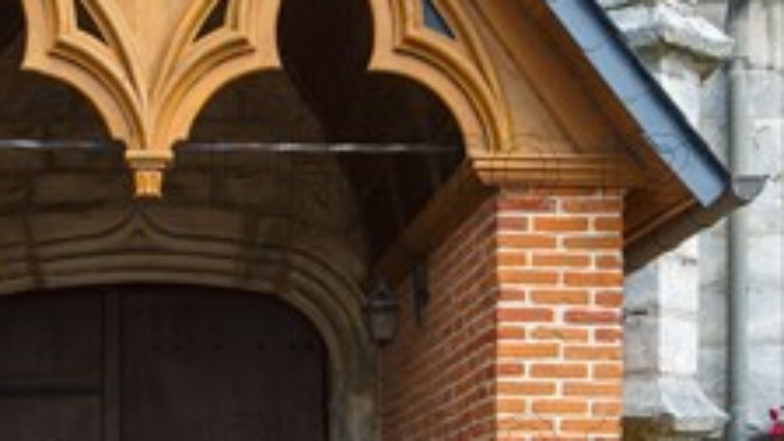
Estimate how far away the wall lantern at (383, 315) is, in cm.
1012.5
